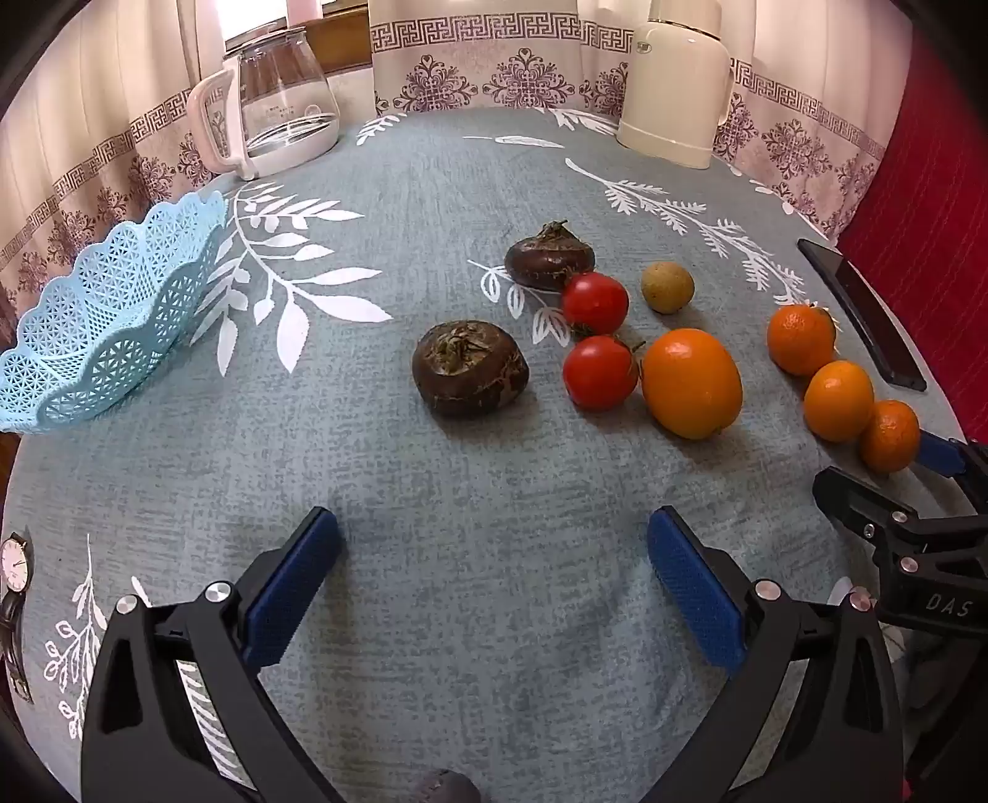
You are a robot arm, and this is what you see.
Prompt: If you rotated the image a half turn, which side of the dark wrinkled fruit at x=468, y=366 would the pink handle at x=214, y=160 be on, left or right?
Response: Right.

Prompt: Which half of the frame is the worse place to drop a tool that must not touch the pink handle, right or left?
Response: Left.

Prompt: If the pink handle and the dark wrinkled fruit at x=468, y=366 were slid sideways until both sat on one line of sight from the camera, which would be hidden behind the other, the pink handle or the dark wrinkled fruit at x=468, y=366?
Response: The pink handle.

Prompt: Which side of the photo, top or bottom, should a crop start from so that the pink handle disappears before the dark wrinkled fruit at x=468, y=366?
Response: Top.

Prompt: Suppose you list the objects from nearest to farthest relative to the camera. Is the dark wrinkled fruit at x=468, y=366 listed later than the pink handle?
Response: No.

